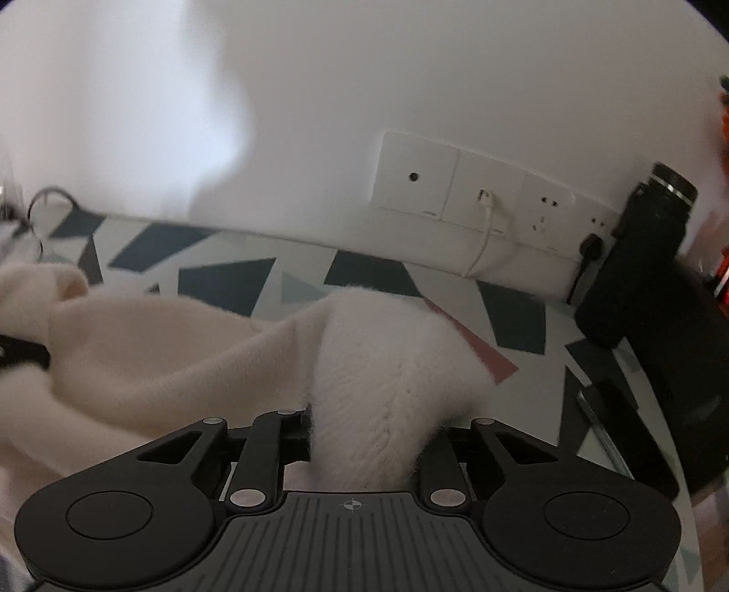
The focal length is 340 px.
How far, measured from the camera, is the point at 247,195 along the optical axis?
1.279 feet

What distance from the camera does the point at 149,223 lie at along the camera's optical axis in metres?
0.40

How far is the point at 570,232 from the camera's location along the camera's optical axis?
14.76 inches

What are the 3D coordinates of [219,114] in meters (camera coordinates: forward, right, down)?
(0.329, -0.153, -0.233)

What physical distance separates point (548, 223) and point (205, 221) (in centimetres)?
44.5

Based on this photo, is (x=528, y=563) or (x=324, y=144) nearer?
(x=528, y=563)

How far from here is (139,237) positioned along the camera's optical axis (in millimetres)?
371

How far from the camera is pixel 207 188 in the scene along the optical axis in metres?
0.39

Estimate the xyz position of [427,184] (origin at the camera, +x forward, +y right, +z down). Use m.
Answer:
(0.365, 0.087, -0.148)

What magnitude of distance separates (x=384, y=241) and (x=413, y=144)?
125 millimetres

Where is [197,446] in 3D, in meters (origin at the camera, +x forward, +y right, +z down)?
(0.067, -0.034, 0.030)

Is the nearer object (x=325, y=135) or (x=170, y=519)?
(x=170, y=519)

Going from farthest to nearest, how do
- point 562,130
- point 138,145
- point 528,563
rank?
point 138,145 → point 562,130 → point 528,563

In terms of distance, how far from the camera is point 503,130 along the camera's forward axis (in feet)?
1.04

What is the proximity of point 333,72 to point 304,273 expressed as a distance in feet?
0.74

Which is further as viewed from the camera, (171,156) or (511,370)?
(171,156)

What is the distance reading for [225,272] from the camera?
1.131ft

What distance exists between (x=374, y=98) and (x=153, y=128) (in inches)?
10.97

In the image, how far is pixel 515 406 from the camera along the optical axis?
0.889ft

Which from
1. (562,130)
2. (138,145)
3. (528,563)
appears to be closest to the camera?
(528,563)

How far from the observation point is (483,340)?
1.093 feet

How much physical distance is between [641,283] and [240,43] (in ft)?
1.80

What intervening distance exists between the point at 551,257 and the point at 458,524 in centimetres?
44.8
